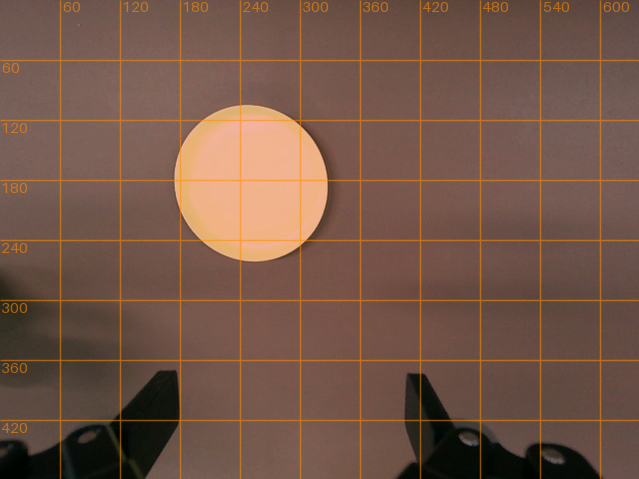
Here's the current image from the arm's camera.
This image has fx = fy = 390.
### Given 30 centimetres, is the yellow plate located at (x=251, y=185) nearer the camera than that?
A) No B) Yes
A

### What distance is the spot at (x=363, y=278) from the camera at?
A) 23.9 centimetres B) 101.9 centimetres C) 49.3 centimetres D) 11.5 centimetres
C

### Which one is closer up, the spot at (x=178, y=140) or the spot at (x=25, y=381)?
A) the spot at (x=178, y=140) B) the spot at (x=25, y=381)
A

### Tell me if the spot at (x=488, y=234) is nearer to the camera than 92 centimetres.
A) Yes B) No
A

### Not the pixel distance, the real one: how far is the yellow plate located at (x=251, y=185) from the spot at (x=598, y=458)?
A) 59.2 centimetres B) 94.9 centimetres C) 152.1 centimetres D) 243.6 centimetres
A

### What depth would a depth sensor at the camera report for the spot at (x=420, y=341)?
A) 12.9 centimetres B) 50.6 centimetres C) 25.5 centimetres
B

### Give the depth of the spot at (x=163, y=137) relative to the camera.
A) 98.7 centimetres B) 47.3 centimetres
B

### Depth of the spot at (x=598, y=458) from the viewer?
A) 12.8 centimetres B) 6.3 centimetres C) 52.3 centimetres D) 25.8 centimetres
C

